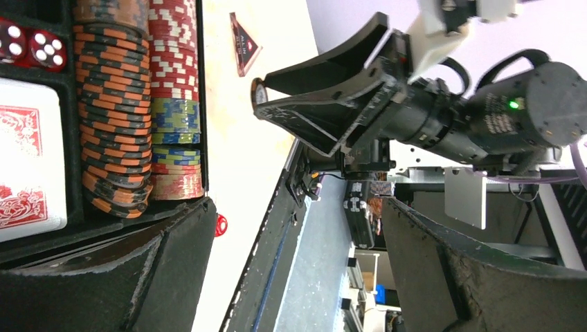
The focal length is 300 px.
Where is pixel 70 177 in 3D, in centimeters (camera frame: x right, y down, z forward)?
(-11.9, 0.6, 15.4)

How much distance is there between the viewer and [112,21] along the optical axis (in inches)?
6.25

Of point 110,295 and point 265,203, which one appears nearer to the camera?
point 110,295

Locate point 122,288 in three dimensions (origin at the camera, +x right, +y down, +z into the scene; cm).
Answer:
(-4.1, 2.9, 7.0)

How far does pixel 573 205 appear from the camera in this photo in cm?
425.8

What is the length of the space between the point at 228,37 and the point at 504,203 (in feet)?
19.67

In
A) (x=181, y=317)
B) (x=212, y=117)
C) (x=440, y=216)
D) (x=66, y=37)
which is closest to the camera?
(x=181, y=317)

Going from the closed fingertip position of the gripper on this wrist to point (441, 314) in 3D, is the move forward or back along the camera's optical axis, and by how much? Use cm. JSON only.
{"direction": "back", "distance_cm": 6.2}

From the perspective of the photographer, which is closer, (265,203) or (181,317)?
(181,317)

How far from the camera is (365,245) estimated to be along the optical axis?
3.017 ft

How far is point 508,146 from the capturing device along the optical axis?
214 millimetres

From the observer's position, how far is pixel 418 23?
0.21 meters

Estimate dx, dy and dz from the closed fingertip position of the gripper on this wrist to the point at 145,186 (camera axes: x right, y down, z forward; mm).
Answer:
(-94, -7, 34)

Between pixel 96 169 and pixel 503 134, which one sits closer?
pixel 96 169

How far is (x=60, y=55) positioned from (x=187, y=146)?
8.8cm

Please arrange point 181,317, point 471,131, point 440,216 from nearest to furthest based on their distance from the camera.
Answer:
point 181,317
point 471,131
point 440,216

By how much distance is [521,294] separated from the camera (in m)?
0.06

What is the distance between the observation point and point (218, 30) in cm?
32.0

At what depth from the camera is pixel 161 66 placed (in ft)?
0.65

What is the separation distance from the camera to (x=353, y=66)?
26.4 cm

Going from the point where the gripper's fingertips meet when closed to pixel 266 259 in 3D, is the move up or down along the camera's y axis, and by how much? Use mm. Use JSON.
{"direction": "down", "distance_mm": 111}

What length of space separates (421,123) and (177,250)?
215 millimetres

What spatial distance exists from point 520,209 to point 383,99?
6.05 meters

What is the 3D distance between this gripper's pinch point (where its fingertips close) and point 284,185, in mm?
325

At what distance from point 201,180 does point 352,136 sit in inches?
5.21

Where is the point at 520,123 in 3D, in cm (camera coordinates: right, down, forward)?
(14.4, -2.8, 19.1)

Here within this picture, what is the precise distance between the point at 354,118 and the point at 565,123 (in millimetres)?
135
